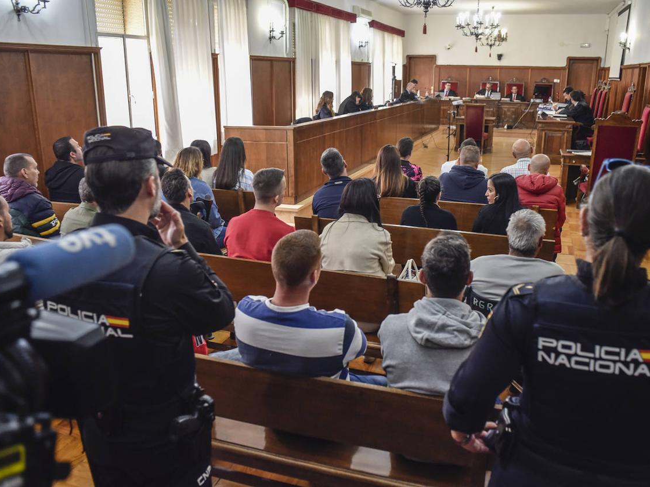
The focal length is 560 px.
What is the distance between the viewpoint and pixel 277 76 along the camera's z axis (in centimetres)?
1009

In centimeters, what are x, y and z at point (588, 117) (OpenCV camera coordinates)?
(483, -230, 1014)

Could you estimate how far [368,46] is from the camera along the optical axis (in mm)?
15431

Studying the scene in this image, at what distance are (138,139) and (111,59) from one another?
619cm

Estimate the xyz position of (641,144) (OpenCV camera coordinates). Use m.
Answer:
(4.94, -1.55, 8.61)

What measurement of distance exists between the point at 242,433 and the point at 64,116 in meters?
4.69

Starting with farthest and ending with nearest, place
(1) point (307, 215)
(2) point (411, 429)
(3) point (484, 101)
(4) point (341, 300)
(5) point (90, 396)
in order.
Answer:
1. (3) point (484, 101)
2. (1) point (307, 215)
3. (4) point (341, 300)
4. (2) point (411, 429)
5. (5) point (90, 396)

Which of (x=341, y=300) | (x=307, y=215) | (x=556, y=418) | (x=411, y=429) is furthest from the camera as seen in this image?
(x=307, y=215)

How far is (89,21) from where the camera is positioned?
5718mm

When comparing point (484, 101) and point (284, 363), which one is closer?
point (284, 363)

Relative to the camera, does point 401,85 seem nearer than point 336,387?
No

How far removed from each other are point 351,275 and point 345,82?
38.4 ft

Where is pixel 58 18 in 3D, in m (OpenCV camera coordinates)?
(-2.56, -2.16, 5.37)

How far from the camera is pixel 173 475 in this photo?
1368mm

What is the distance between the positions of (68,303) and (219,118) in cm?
741

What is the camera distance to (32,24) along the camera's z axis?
512 cm

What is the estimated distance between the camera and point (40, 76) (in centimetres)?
532

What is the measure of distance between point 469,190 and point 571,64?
628 inches

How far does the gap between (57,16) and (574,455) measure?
5845 millimetres

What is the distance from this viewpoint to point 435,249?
5.92 ft

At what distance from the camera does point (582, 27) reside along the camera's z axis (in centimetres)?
1791

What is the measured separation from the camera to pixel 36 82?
208 inches
